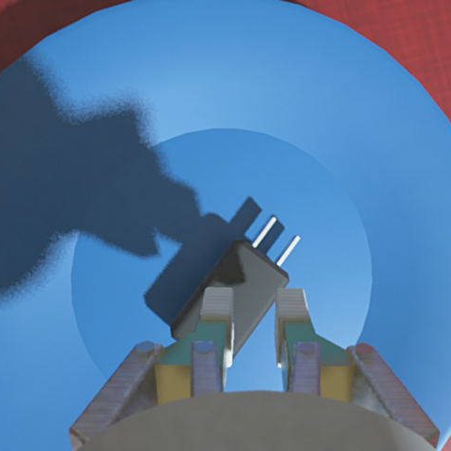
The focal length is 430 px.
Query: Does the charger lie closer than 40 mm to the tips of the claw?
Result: Yes.
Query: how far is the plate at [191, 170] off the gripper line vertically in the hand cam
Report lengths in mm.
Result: In the wrist camera image, the vertical offset of the plate from the gripper's pointing line is 36 mm up.
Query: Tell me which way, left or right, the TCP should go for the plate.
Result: Measured against the claw, the plate lies left.
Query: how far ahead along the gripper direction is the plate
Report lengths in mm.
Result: Counting only the direction the gripper points, the plate is ahead of the jaw tips by 50 mm.
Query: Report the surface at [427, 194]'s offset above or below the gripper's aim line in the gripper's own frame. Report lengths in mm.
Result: In the eye-in-hand camera, the up/down gap between the gripper's aim and the surface at [427, 194] is 25 mm up.
